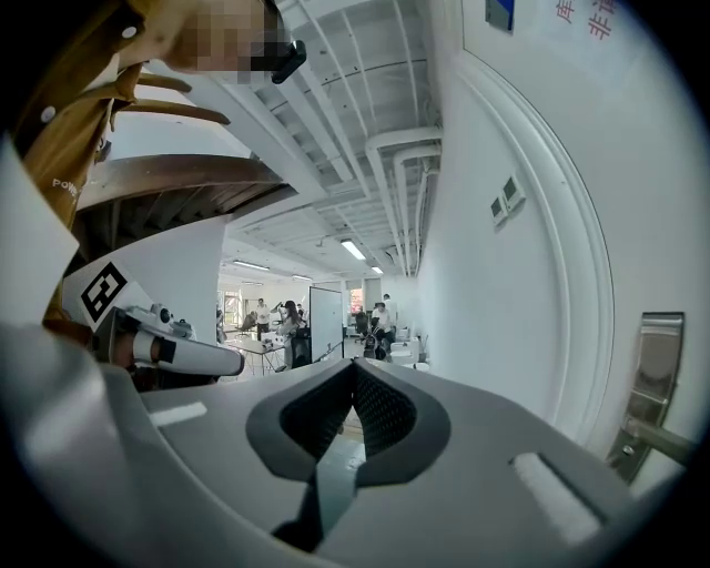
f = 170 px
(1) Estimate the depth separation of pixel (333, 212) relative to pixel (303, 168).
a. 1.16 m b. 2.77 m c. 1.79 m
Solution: a. 1.16 m
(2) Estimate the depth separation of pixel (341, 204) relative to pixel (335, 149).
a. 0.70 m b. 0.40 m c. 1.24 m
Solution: a. 0.70 m
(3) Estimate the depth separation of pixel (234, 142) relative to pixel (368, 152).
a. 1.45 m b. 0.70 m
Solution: b. 0.70 m
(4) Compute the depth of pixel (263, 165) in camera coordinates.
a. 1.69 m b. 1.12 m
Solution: b. 1.12 m
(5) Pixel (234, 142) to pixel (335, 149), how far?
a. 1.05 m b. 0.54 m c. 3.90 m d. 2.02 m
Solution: d. 2.02 m
